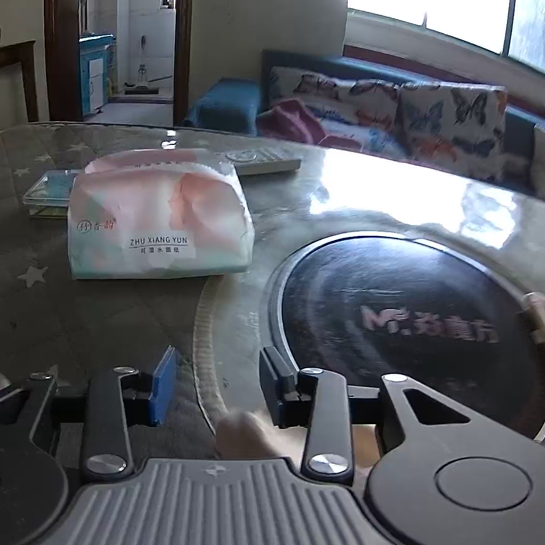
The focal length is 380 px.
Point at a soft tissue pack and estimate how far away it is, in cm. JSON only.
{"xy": [159, 220], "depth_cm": 22.8}
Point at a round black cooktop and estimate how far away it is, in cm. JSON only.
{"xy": [411, 322], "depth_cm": 23.3}
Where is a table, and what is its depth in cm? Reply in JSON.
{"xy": [20, 312], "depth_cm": 21.4}
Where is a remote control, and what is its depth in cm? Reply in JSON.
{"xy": [264, 161], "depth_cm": 39.9}
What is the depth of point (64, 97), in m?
2.065
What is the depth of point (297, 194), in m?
0.372
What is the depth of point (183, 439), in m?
0.159
